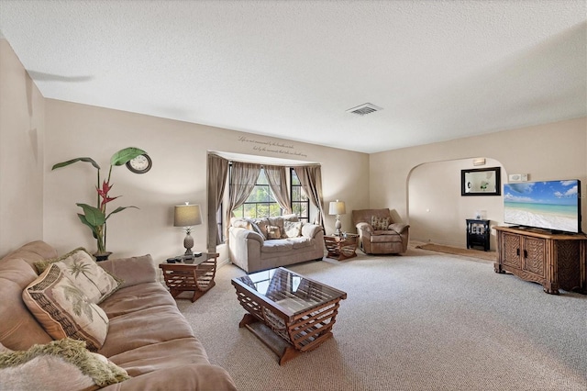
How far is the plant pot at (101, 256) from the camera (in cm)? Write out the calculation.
Endpoints: (93, 254), (112, 253)
Actual size ≈ 22.7 cm
Size in pixels = √((112 − 93)² + (254 − 253)²) = 19 px
Focal length ≈ 250 px
Distance from the camera = focal length × actual size / size in pixels = 250 × 22.7 / 19 = 298.7 cm
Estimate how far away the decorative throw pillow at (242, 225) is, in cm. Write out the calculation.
Endpoints: (231, 223), (251, 226)
Actual size ≈ 37.8 cm
Size in pixels = √((251 − 231)² + (226 − 223)²) = 20 px
Distance from the camera = focal length × actual size / size in pixels = 250 × 37.8 / 20 = 472.5 cm
